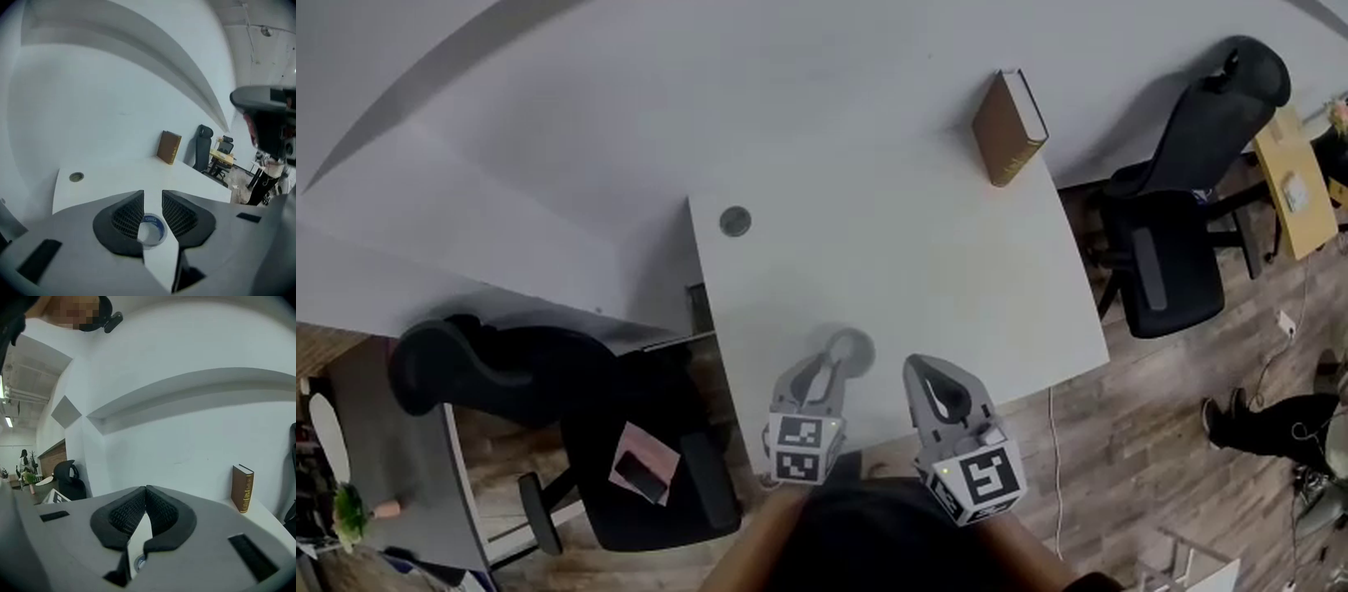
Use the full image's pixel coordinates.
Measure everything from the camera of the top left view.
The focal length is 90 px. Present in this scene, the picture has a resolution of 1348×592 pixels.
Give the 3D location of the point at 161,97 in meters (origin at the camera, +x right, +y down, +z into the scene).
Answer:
(0.089, -0.349, 0.537)

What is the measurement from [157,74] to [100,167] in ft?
2.125

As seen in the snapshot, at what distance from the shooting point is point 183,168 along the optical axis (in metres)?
0.590

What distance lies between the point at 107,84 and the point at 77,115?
19.6 centimetres

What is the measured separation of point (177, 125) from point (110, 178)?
0.670 metres

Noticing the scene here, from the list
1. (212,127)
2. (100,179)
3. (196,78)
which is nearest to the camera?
(100,179)

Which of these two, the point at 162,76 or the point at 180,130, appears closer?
the point at 162,76

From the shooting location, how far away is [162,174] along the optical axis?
19.55 inches

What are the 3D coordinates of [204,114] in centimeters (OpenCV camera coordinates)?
(76.5, -46.3, 102.5)

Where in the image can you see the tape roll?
(153, 229)

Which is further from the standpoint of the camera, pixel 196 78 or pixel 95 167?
pixel 196 78

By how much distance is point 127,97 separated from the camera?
1.353ft

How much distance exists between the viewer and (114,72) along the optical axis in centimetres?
32.3

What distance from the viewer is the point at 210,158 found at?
201.1 cm

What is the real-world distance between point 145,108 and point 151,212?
526 mm

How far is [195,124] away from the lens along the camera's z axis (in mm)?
967

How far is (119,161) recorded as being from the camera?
532 millimetres

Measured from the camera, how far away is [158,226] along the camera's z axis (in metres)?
0.200
